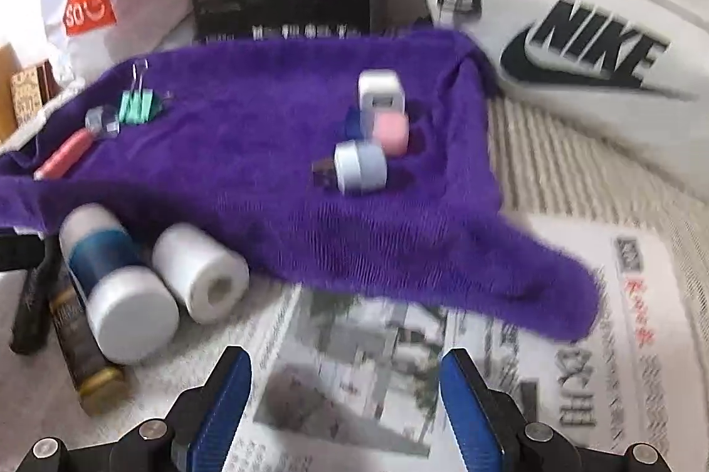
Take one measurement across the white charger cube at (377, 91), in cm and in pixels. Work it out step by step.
Physical size ≈ 2.7 cm
Edge pixels: (358, 91), (404, 91)
Size in the image = 404 - 358 = 46 px
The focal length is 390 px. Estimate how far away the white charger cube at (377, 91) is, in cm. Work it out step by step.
Distance from the camera = focal length × physical size / size in the image = 390 × 2.7 / 46 = 22.9 cm
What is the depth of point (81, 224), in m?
0.15
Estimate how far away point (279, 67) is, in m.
0.29
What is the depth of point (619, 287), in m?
0.14
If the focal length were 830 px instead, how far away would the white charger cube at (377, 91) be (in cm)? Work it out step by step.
Distance from the camera = focal length × physical size / size in the image = 830 × 2.7 / 46 = 48.7 cm
